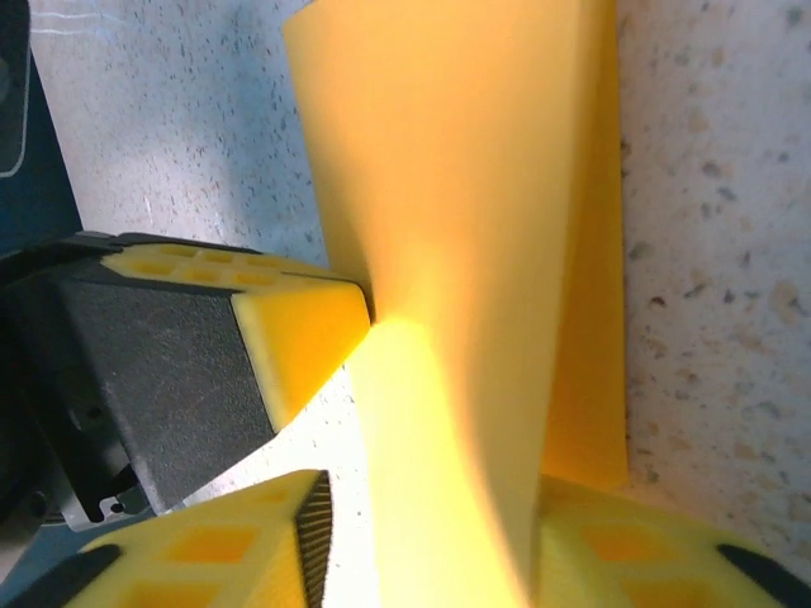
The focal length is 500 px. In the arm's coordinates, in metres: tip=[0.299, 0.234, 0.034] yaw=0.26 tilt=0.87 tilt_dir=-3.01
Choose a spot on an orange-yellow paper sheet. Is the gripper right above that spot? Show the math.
Orange-yellow paper sheet: at (449, 110)
Spot straight below the gripper: (502, 440)
Error right in the picture ≈ -0.016 m
Error up in the picture ≈ 0.067 m
Picture right, in the arm's axes = (cos(yaw), sin(yaw)) = (cos(0.26), sin(0.26)) = (0.966, 0.257)
Picture up, in the arm's axes = (-sin(yaw), cos(yaw)) = (-0.257, 0.966)
Move = error right × picture right + error up × picture up = -0.016 × (0.966, 0.257) + 0.067 × (-0.257, 0.966) = (-0.033, 0.061) m
Target = tip + move = (0.299, 0.234) + (-0.033, 0.061) = (0.266, 0.295) m
Distance to move = √((-0.033)² + 0.061²) = 0.069 m
Lined up (within 0.02 m)? 0.069 ≥ 0.02, so no
